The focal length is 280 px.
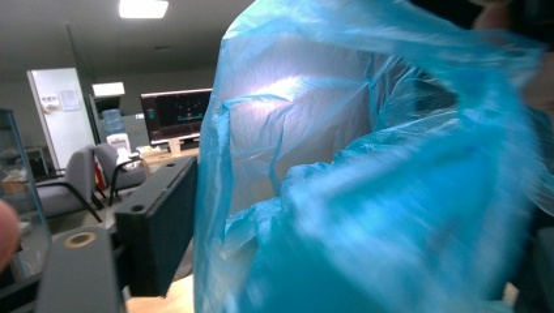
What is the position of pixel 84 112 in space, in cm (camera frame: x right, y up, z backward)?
(-298.2, 67.9, -436.9)

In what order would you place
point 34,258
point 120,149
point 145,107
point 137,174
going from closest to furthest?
point 34,258, point 145,107, point 137,174, point 120,149

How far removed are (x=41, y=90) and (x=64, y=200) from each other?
2.313 meters

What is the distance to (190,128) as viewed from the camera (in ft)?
6.876

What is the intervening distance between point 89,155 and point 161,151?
1713 millimetres

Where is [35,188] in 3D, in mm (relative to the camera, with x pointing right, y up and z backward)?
(-1365, -182, -1596)

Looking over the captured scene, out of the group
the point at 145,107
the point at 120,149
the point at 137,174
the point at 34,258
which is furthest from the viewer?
the point at 120,149

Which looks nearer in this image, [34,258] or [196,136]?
[34,258]

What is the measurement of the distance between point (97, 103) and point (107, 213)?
2211mm

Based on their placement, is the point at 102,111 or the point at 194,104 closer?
the point at 194,104

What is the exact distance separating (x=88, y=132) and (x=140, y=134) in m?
0.751

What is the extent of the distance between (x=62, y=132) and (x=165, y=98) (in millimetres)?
3348

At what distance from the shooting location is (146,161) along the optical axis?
166.0cm

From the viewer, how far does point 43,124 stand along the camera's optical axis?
162.90 inches

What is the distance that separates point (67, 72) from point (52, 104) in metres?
0.529

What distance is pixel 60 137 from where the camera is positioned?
4242mm

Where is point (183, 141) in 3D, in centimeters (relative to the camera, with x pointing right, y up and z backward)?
(-68.8, 11.1, -210.3)

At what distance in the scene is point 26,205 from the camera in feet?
4.716

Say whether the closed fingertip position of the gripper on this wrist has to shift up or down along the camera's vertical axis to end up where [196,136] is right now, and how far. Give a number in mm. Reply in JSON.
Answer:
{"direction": "up", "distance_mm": 147}

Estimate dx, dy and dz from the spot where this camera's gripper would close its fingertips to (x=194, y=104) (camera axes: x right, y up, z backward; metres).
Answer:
(-0.616, 0.378, -1.997)

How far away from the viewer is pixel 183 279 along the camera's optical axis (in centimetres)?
56.9

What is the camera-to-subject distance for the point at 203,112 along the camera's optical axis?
7.055 ft

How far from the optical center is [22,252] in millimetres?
1292

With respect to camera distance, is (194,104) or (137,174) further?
(137,174)

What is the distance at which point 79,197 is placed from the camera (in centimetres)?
281.6

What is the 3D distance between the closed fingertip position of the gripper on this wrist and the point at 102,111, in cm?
531.7
